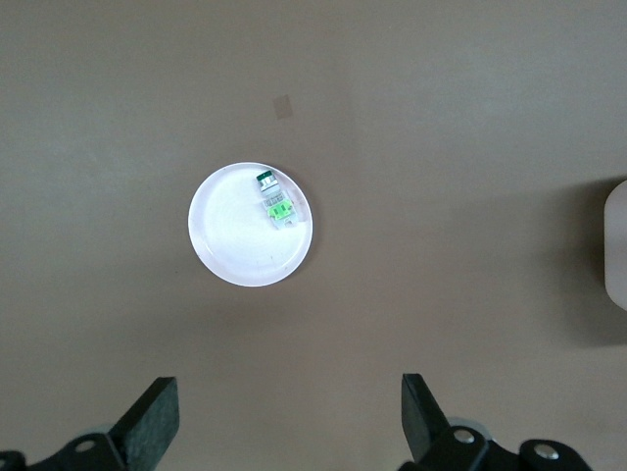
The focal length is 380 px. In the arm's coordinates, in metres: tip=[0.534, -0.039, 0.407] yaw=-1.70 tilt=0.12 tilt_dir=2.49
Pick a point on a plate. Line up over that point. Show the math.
Plate: at (238, 242)
Going straight down, the gripper lands at: (326, 227)
Error right in the picture ≈ -0.134 m
Error up in the picture ≈ -0.021 m
Picture right, in the arm's axes = (cos(yaw), sin(yaw)) = (cos(-1.70), sin(-1.70)) = (-0.129, -0.992)
Picture up, in the arm's axes = (-sin(yaw), cos(yaw)) = (0.992, -0.129)
Move = error right * picture right + error up * picture up = -0.134 * (-0.129, -0.992) + (-0.021) * (0.992, -0.129) = (-0.004, 0.136) m
Goal = tip + move = (0.534, -0.039) + (-0.004, 0.136) = (0.530, 0.097) m
Distance to move = sqrt((-0.004)^2 + 0.136^2) = 0.136 m
Already lined up (within 0.02 m)? 0.136 >= 0.02, so no
